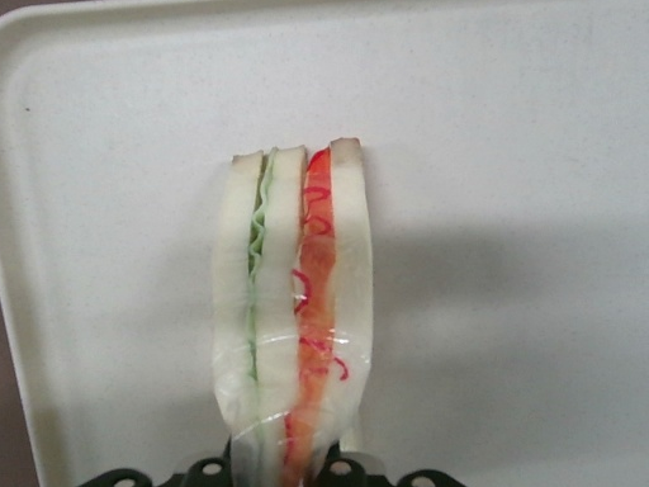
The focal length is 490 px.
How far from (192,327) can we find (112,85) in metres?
0.10

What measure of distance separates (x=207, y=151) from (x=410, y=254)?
90 mm

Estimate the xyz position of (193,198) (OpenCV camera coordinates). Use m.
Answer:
(-0.052, -0.018, 0.197)

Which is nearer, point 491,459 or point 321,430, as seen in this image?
point 321,430

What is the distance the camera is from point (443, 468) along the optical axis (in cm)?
20.9

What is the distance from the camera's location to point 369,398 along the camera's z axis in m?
0.20

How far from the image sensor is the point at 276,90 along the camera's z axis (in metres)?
0.19

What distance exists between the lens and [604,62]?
188 millimetres

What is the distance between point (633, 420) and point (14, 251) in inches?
10.53

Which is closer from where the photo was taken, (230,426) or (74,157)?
(230,426)

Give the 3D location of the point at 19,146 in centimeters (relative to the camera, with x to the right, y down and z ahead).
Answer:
(-11.9, -3.8, 19.4)

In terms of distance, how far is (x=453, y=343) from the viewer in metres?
0.20

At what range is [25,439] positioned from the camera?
212 millimetres

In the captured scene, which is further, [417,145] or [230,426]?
[417,145]

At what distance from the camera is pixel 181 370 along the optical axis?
0.20 metres

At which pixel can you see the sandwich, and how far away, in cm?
[293, 343], 14.2 cm

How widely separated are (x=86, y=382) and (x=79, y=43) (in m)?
0.14

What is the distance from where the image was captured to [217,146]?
194 millimetres
